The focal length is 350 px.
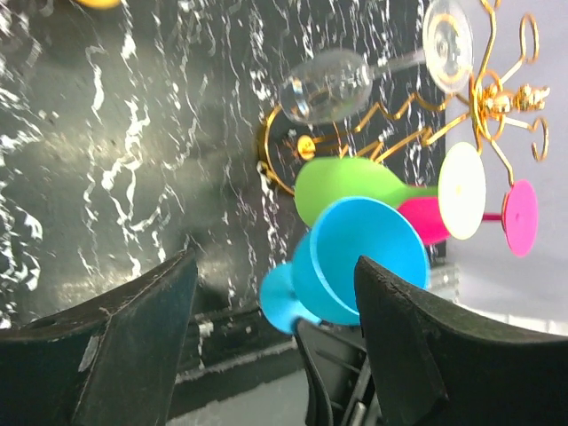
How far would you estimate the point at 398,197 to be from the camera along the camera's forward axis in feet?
1.046

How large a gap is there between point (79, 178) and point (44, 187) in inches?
1.36

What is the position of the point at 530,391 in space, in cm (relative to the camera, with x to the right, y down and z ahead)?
(3.6, 2.5, 4.8)

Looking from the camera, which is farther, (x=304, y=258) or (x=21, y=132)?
(x=21, y=132)

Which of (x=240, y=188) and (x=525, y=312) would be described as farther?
(x=525, y=312)

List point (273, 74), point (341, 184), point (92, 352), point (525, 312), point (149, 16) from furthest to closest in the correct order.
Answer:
point (525, 312)
point (273, 74)
point (149, 16)
point (341, 184)
point (92, 352)

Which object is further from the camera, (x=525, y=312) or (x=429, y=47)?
(x=525, y=312)

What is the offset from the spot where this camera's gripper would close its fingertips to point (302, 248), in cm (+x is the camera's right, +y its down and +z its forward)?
(1.9, 0.4, 9.4)

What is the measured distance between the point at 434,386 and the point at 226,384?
0.493 m

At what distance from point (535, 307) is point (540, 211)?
20.6 cm

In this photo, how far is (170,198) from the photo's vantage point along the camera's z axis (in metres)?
0.447

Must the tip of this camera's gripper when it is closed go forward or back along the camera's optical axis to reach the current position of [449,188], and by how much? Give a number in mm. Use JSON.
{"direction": "forward", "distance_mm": 117}

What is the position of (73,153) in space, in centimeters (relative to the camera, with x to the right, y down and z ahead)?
(-22.6, -6.9, 38.0)

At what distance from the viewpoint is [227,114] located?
0.490 meters

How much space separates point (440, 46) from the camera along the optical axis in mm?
249

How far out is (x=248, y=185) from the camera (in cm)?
51.4

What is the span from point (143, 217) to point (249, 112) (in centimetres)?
21.6

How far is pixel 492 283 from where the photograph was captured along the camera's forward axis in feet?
2.641

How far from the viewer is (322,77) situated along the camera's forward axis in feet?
1.064

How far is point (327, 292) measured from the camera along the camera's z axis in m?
0.215

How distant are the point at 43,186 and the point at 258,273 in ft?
0.978

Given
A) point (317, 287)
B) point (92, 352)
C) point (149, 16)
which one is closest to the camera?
point (92, 352)

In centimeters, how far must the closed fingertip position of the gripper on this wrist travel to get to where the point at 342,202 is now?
10.2

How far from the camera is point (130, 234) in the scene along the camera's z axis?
41.8 cm

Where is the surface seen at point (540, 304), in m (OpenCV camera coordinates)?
(0.556, 0.189, 0.726)

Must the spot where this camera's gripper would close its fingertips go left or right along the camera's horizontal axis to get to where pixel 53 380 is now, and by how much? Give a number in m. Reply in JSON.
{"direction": "left", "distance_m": 0.035}

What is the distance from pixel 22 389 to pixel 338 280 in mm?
257
